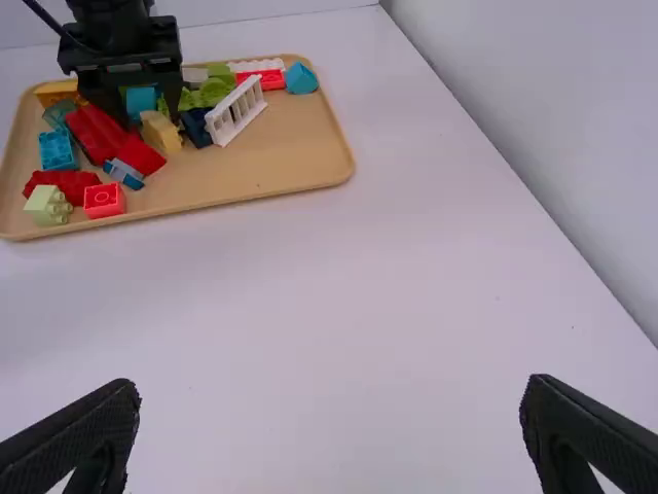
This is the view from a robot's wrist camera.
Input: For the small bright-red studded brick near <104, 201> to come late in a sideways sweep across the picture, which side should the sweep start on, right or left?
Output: right
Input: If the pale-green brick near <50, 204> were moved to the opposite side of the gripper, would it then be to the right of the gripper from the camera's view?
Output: yes
